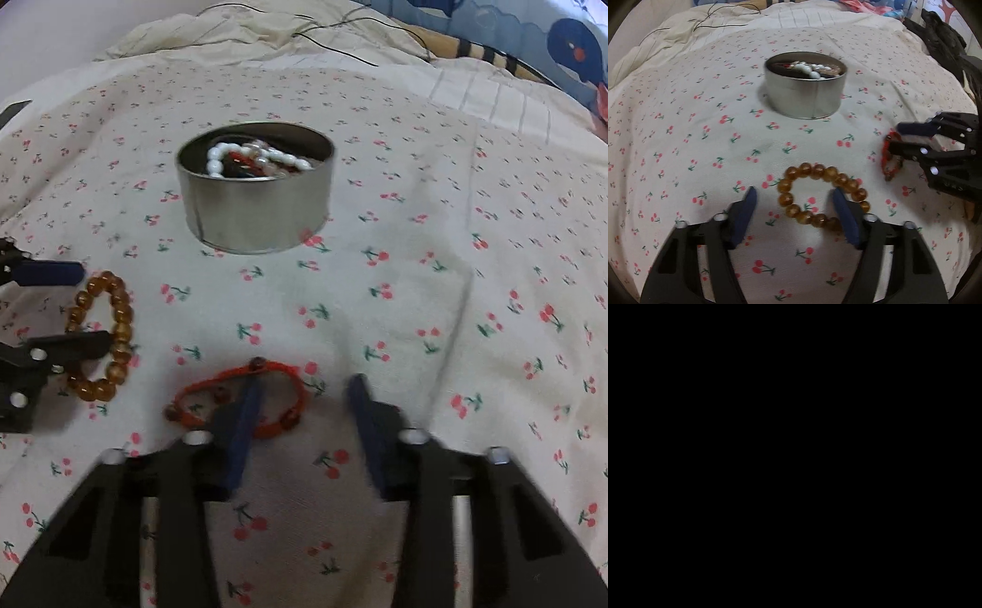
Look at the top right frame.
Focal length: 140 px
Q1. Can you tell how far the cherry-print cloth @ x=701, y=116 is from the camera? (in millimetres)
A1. About 154 mm from the camera.

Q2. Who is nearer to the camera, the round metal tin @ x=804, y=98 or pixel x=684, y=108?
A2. Looks like the round metal tin @ x=804, y=98.

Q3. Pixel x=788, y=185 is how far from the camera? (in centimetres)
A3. Roughly 11.9 cm.

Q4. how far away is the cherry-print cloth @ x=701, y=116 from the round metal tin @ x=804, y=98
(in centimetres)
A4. The distance is about 13.1 cm.

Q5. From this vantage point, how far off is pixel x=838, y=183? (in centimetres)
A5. Estimated at 11.9 cm.

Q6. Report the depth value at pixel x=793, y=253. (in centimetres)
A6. 9.2 cm from the camera.

